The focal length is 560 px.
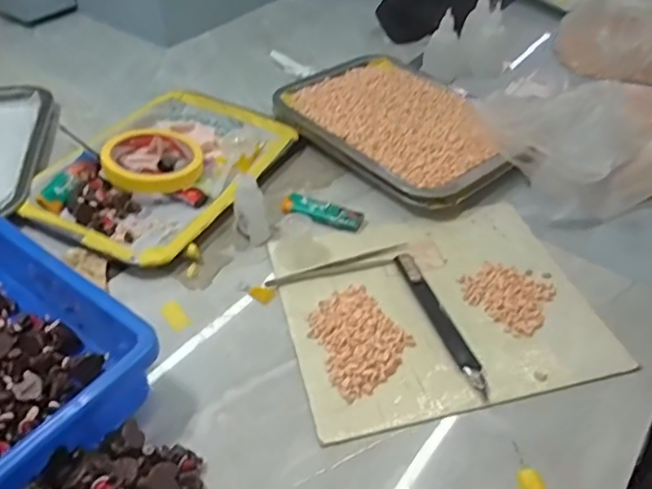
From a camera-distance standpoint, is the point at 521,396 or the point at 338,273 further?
the point at 338,273

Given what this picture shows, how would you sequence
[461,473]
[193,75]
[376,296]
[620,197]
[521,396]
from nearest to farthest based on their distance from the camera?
[461,473] < [521,396] < [376,296] < [620,197] < [193,75]

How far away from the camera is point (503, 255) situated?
0.49 metres

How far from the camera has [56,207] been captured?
20.66 inches

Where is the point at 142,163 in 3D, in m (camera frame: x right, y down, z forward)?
(-0.190, -0.084, 0.574)

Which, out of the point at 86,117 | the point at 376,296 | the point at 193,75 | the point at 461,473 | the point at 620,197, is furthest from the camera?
the point at 193,75

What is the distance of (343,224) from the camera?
0.52m

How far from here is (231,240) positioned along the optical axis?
509mm

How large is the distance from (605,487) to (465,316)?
0.15 metres

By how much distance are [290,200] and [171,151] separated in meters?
0.15

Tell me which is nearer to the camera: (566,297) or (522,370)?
(522,370)

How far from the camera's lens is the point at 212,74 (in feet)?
2.41

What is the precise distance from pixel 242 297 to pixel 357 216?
0.447 feet

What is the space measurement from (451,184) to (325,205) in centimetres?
12.2

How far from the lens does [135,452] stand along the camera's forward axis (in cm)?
33.6

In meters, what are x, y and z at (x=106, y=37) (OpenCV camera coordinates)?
(-0.310, -0.291, 0.782)

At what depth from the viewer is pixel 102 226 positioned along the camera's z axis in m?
0.50

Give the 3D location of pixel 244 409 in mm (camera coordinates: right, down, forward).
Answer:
(-57, 115, 387)

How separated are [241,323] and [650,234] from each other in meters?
0.39

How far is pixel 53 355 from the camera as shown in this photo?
390 millimetres

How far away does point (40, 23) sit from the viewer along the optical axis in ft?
2.75

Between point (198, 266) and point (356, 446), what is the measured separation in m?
0.21

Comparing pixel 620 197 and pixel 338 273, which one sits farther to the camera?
pixel 620 197
